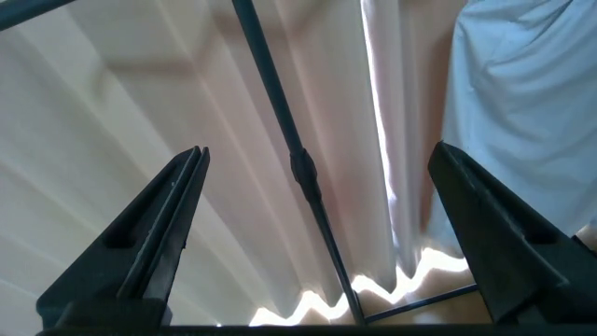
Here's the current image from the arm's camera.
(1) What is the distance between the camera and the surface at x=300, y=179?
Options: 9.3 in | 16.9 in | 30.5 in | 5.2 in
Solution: 16.9 in
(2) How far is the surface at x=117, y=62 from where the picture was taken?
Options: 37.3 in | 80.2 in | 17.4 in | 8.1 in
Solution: 17.4 in
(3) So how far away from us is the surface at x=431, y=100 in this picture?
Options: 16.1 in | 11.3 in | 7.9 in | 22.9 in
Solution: 22.9 in
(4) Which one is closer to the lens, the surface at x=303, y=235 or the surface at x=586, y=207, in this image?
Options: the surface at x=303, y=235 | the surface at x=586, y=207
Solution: the surface at x=586, y=207
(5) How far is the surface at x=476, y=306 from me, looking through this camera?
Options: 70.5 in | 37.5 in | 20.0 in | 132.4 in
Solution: 37.5 in
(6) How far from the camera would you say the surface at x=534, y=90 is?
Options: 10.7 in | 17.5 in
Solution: 17.5 in
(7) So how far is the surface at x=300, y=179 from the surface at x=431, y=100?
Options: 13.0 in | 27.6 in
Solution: 13.0 in
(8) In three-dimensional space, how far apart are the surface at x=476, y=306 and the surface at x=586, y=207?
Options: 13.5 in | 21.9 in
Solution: 21.9 in
